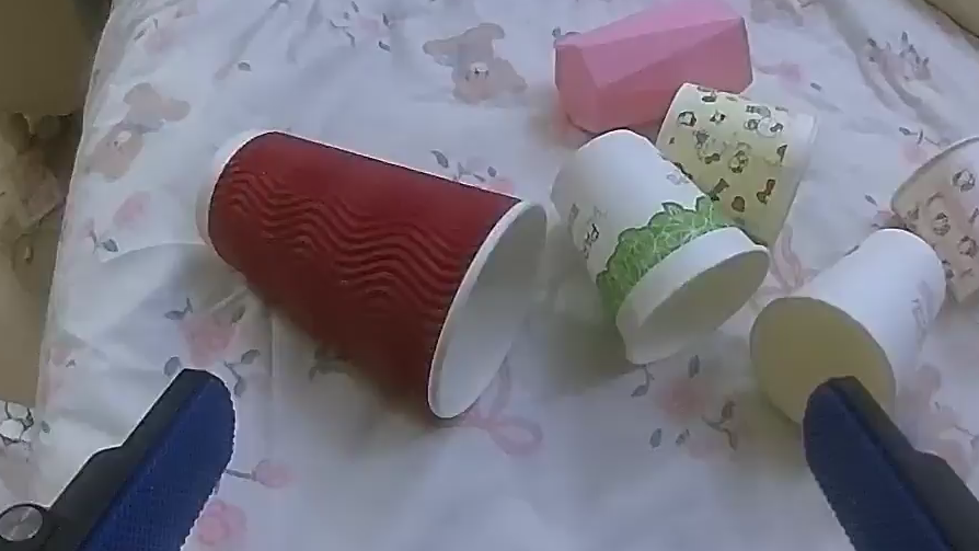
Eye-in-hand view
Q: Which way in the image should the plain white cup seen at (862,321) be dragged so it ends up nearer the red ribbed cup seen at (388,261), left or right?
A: Left
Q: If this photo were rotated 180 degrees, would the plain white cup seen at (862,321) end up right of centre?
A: No
